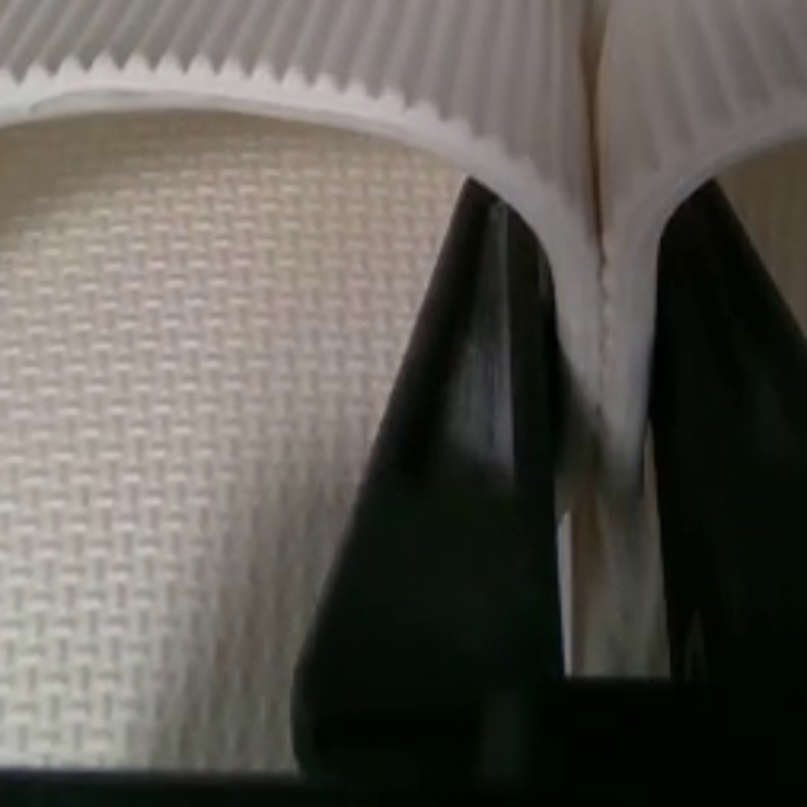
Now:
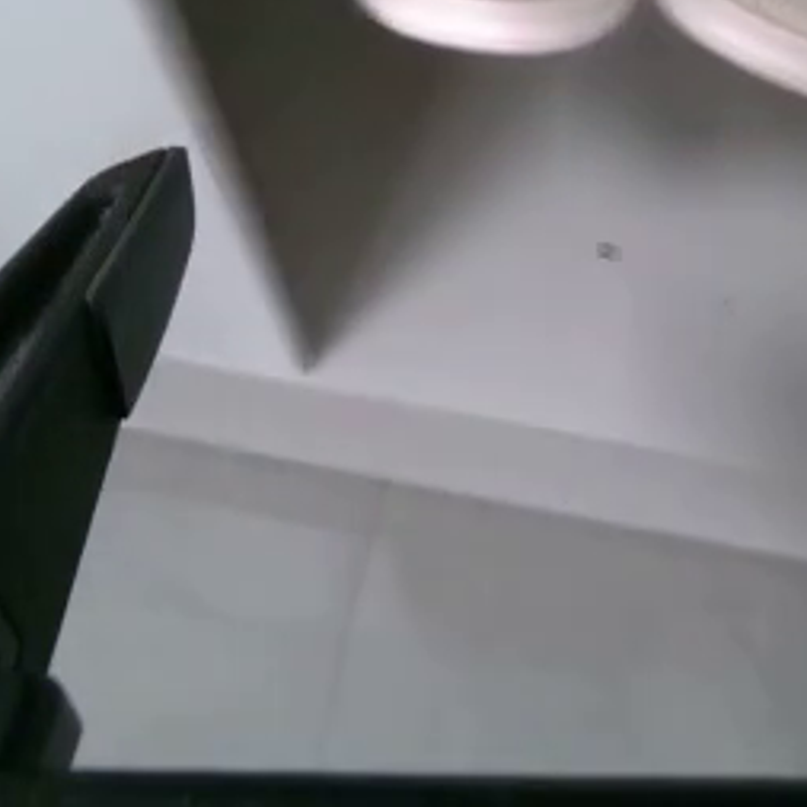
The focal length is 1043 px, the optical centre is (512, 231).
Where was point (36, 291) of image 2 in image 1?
on the gripper
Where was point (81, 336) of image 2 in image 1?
on the gripper
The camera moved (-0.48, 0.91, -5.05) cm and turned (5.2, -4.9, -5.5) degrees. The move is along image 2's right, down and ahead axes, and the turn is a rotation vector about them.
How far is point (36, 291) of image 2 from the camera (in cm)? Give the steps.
Same point in image 1: it moves with the camera, so can't triangulate
Depth ≈ 9.7 cm
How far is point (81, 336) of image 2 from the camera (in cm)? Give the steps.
Same point in image 1: it moves with the camera, so can't triangulate
Depth ≈ 9.6 cm
